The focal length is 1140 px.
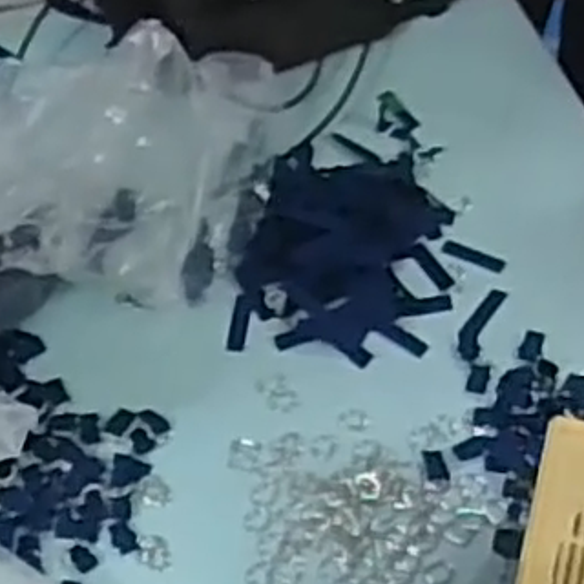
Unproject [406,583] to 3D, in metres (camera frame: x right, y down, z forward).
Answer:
(0.069, 0.176, 0.688)

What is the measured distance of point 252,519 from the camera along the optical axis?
0.715 metres

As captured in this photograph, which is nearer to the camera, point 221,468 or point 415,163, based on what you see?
point 221,468

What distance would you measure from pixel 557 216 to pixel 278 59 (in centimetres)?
24.3

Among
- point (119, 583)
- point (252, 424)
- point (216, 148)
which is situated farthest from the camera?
point (216, 148)

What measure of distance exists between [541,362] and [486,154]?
0.191 m

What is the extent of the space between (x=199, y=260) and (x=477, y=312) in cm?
19.5

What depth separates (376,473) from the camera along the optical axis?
28.86 inches

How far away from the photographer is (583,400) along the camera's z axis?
75.2 centimetres

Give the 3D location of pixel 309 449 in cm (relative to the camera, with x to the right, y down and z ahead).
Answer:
(1.1, 10.3, 74.5)

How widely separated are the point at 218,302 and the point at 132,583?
0.711ft

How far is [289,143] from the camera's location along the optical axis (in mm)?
887

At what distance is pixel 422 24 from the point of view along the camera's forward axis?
94.7 cm

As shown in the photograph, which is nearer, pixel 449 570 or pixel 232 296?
pixel 449 570

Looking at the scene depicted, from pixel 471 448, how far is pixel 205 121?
0.304 metres

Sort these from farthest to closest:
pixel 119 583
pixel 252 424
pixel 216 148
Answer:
pixel 216 148 → pixel 252 424 → pixel 119 583

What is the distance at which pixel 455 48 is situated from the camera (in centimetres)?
93.9

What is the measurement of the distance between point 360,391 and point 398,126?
0.236 m

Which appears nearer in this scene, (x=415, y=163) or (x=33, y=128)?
(x=33, y=128)

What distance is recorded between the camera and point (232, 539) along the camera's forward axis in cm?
70.6

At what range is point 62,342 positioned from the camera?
78.9cm

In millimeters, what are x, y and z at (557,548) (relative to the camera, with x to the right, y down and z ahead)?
(132, 129, 580)

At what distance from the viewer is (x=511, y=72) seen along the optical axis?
933 millimetres
